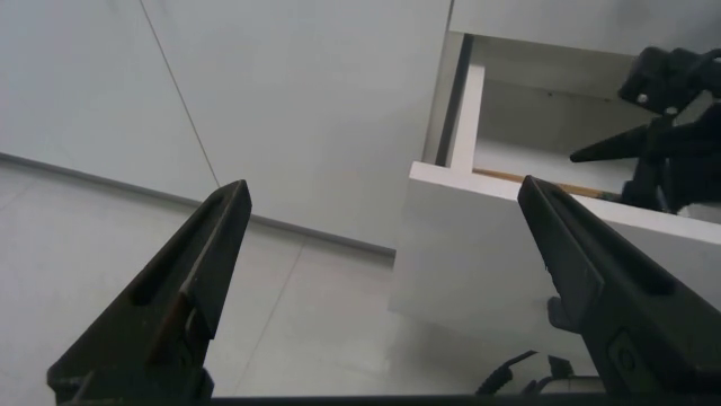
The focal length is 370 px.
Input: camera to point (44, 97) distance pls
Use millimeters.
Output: 618mm
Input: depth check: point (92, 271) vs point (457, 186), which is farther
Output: point (92, 271)
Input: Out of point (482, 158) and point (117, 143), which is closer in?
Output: point (482, 158)
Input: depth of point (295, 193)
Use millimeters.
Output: 625mm
